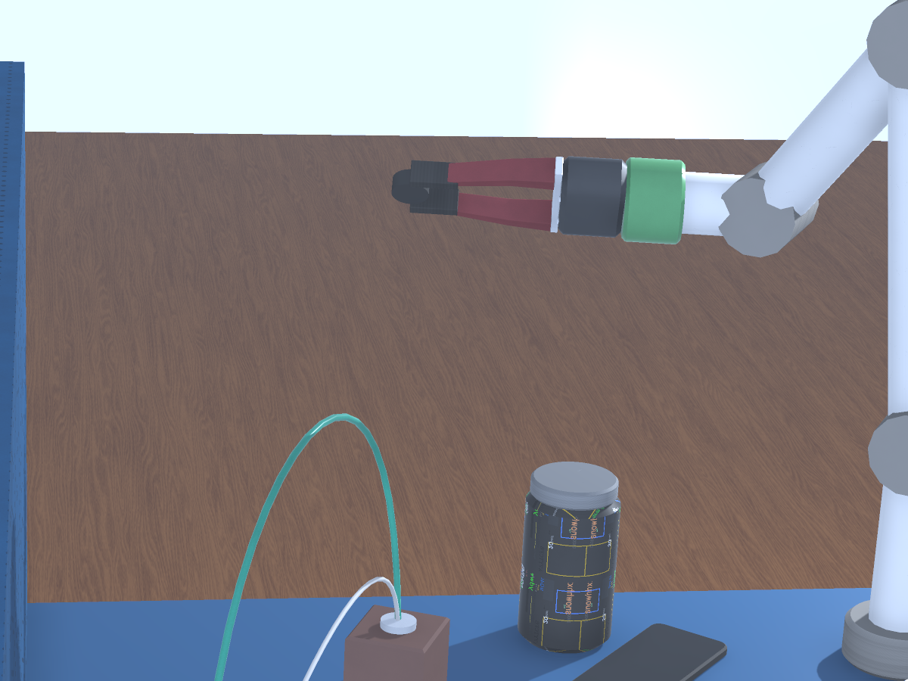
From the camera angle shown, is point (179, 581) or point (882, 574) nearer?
point (882, 574)

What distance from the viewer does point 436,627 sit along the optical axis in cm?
173.1

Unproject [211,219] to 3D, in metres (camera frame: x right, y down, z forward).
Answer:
(-0.540, -0.269, 5.646)

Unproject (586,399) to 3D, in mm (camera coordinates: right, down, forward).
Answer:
(244, 108, 4661)

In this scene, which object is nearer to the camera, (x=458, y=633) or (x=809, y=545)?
(x=458, y=633)

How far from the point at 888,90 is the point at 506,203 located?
14.15 inches

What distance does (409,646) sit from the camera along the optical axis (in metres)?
1.701

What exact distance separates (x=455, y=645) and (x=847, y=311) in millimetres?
3358

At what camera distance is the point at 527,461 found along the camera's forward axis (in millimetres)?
4351

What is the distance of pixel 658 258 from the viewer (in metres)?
5.535

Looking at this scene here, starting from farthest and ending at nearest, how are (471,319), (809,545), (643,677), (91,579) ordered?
(471,319)
(809,545)
(91,579)
(643,677)

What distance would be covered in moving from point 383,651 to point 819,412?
3.036 meters

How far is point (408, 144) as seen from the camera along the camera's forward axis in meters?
6.365

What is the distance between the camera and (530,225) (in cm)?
208.6

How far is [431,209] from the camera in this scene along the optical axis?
6.811 feet

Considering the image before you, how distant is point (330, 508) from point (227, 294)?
1.124m

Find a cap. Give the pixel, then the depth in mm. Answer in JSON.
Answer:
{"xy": [405, 190], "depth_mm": 2058}

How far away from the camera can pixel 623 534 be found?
4.067m
